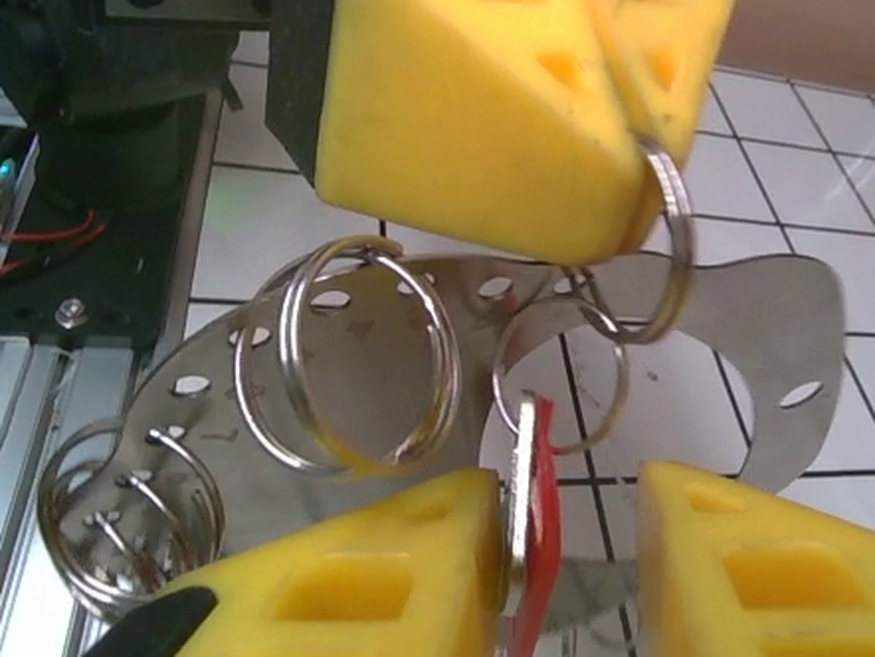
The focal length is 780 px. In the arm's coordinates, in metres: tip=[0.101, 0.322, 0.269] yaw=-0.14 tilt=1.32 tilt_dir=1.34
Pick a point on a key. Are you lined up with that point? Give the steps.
Key: pixel (529, 527)
Where the gripper would land if it went straight down: below the picture
Gap right in the picture ≈ -0.008 m
Gap up in the picture ≈ -0.009 m (measured in the arm's xy plane; from this camera angle, the point appears above the landing spot)
Picture right, in the arm's axes = (cos(yaw), sin(yaw)) = (cos(-0.14), sin(-0.14)) = (0.990, -0.140)
Picture up, in the arm's axes = (-sin(yaw), cos(yaw)) = (0.140, 0.990)
Move = gap right × picture right + gap up × picture up = -0.008 × (0.990, -0.140) + (-0.009) × (0.140, 0.990) = (-0.009, -0.008) m
Goal = tip + move = (0.101, 0.322) + (-0.009, -0.008) = (0.092, 0.314) m
Length of the move = √((-0.009)² + (-0.008)²) = 0.012 m
Lined up (within 0.02 m)? 0.012 < 0.02, so yes
